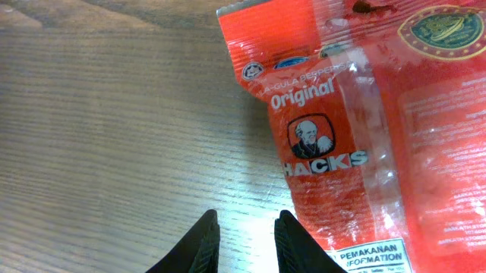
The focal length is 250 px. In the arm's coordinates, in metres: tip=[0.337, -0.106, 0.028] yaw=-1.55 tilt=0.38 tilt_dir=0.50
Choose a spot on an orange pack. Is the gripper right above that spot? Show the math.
Orange pack: pixel (363, 70)
Where the gripper would land: (256, 190)
Gap right in the picture ≈ 0.041 m
Gap up in the picture ≈ 0.058 m
Picture right, in the arm's axes = (cos(yaw), sin(yaw)) = (cos(-1.55), sin(-1.55)) = (0.021, -1.000)
Picture up, in the arm's axes = (-sin(yaw), cos(yaw)) = (1.000, 0.021)
Move = gap right × picture right + gap up × picture up = 0.041 × (0.021, -1.000) + 0.058 × (1.000, 0.021) = (0.059, -0.040) m
New position = tip + move = (0.337, -0.106) + (0.059, -0.040) = (0.396, -0.146) m
Distance to move = √(0.059² + (-0.040)²) = 0.071 m
Lined up (within 0.02 m)? 0.071 ≥ 0.02, so no
